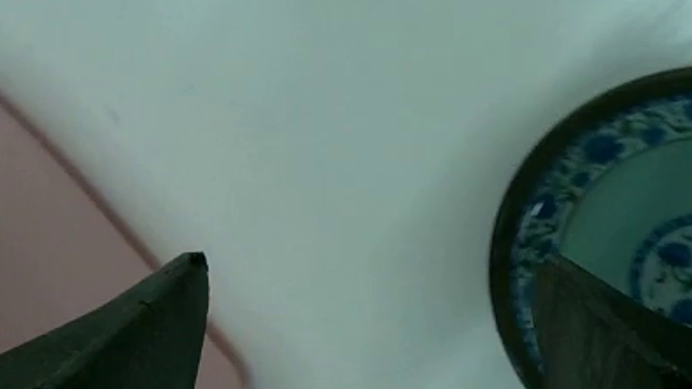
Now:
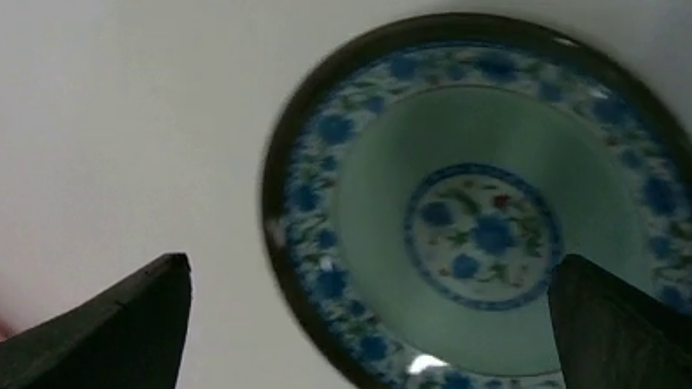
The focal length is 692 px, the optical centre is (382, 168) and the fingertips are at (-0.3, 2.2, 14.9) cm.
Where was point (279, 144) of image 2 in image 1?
[547, 149]
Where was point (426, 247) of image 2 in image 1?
[651, 284]
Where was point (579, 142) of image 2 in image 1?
out of view
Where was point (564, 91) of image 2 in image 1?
out of view
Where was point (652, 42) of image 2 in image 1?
out of view
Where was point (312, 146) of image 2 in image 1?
[574, 158]
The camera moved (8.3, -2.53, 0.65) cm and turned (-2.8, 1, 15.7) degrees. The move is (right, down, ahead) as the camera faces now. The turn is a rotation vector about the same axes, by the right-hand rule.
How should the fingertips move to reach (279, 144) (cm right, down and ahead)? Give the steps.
In image 1: (547, 149)
Lens distortion: small
With the camera's turn undone = (547, 149) rotated by (2.8, -1, -15.7) degrees = (519, 73)
Parallax in x = 519 - 279 = 240 px
Pixels from centre = 519 - 382 = 137 px
Depth = (focal length * move right - pixels from centre * move ahead) / parallax = (692 * 8.3 - 137 * 0.65) / 240 = (5743.6 - 89.05) / 240 = 5654.55 / 240 = 23.6 cm
Right of the camera = (x - centre x) * depth / focal length = (279 - 382) * 23.6 / 692 = -3.5 cm
Down from the camera = (y - centre y) * depth / focal length = (144 - 168) * 23.6 / 692 = -0.8 cm
From the fingertips = (right, down, depth) - fingertips = (-3.5, -0.8, 23.6) - (-0.3, 2.2, 14.9) = (-3.2, -3.0, 8.7) cm
Would the fingertips close on that exact spot? no
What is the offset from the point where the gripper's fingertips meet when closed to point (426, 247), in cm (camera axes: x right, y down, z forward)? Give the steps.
In image 1: (651, 284)
Lens distortion: small
With the camera's turn undone = (651, 284) rotated by (2.8, -1, -15.7) degrees = (653, 175)
Parallax in x = 653 - 426 = 227 px
Pixels from centre = 653 - 382 = 271 px
Depth = (focal length * move right - pixels from centre * move ahead) / parallax = (692 * 8.3 - 271 * 0.65) / 227 = (5743.6 - 176.15) / 227 = 5567.45 / 227 = 24.5 cm
Right of the camera = (x - centre x) * depth / focal length = (426 - 382) * 24.5 / 692 = 1.6 cm
Down from the camera = (y - centre y) * depth / focal length = (247 - 168) * 24.5 / 692 = 2.8 cm
From the fingertips = (right, down, depth) - fingertips = (1.6, 2.8, 24.5) - (-0.3, 2.2, 14.9) = (1.9, 0.6, 9.6) cm
Would the fingertips close on that exact spot? no
